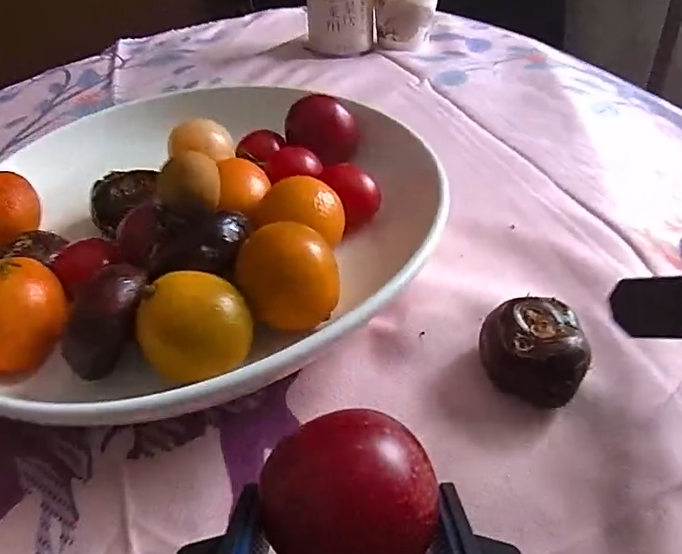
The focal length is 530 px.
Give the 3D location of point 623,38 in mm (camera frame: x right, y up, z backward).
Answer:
(834, 760, -1334)

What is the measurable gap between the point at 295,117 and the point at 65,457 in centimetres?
19.8

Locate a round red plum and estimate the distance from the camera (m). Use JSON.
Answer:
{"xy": [350, 500], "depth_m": 0.097}

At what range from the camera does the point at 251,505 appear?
0.344ft

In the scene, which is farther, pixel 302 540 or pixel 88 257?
pixel 88 257

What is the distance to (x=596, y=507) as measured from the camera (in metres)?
0.142

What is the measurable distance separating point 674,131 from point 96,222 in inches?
16.69

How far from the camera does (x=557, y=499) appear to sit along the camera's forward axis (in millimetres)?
146

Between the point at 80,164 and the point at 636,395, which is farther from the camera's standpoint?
the point at 80,164

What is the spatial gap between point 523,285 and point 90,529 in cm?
19.7

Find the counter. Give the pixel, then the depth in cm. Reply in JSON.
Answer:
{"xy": [614, 162], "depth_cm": 32.1}

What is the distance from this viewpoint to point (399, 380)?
7.28 inches

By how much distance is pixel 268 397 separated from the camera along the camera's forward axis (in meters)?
0.179

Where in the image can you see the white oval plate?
(407, 232)

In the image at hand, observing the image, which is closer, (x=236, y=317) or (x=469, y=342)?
(x=236, y=317)

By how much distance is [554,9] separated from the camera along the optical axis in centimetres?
138.8

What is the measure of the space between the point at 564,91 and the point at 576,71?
0.068m

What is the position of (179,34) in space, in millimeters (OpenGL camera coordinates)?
(-198, 310, -595)

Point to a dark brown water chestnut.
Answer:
[534, 350]

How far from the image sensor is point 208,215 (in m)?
0.196

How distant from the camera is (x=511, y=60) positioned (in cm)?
47.3
